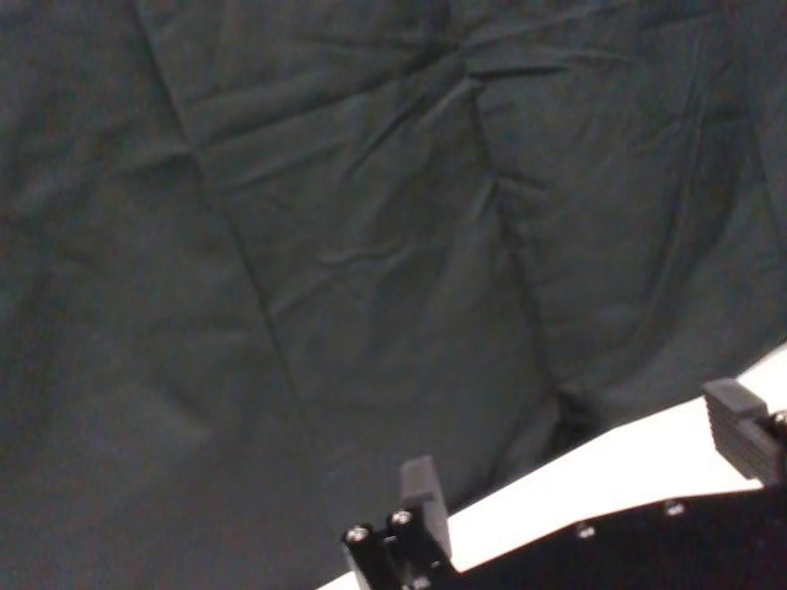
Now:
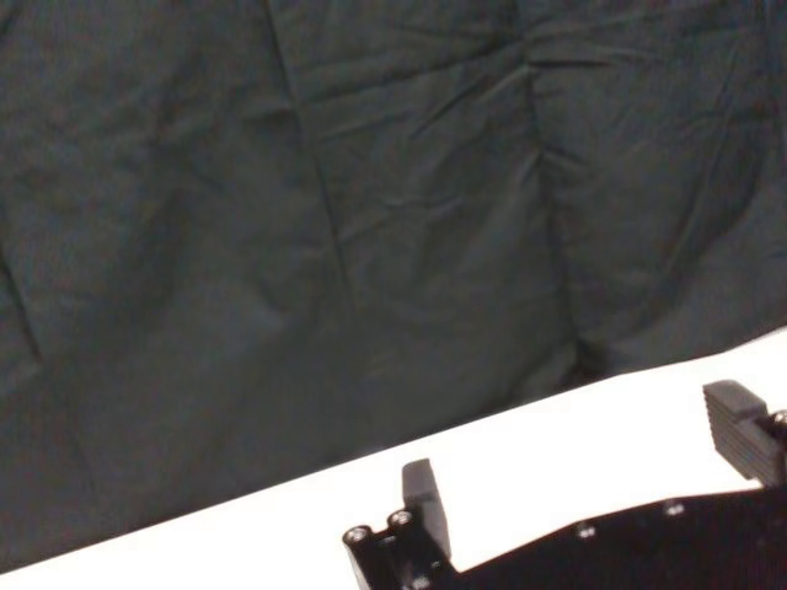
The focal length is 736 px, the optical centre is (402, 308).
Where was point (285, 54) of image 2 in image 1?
[172, 84]
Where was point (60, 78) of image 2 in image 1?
out of view
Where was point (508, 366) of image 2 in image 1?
[488, 438]
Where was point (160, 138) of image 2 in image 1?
[8, 210]
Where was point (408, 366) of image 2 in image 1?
[372, 459]
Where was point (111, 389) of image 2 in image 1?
out of view
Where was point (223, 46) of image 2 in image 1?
[84, 78]
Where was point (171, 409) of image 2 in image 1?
[65, 573]
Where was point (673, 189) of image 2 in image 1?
[650, 207]
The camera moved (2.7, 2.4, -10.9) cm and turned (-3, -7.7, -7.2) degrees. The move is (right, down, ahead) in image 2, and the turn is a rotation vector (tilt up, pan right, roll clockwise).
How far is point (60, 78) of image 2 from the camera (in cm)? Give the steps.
Same point in image 1: out of view, so can't triangulate
Estimated depth: about 44.1 cm
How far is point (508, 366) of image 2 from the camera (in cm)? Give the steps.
Same point in image 1: (488, 438)
Lens distortion: small
Without the rotation = (488, 438) rotated by (3, 7.7, 7.2) degrees = (574, 417)
Parallax in x = 574 - 508 = 66 px
Pixels from centre = 574 - 402 = 172 px
Depth = (focal length * move right - pixels from centre * move ahead) / parallax = (736 * 2.7 - 172 * (-10.9)) / 66 = (1987.2 - (-1874.8)) / 66 = 3862 / 66 = 58.5 cm
